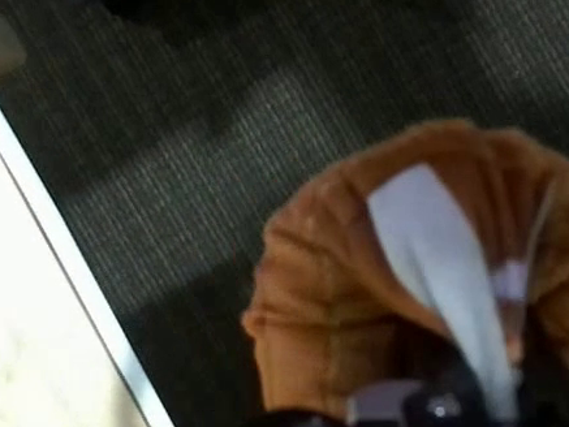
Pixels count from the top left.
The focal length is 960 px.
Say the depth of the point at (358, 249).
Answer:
16.0 centimeters
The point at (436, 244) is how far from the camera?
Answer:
15.4 centimeters
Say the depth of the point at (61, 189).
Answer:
111.5 centimeters
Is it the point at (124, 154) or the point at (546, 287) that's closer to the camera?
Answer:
the point at (546, 287)
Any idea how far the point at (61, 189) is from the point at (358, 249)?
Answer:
99.3 centimeters
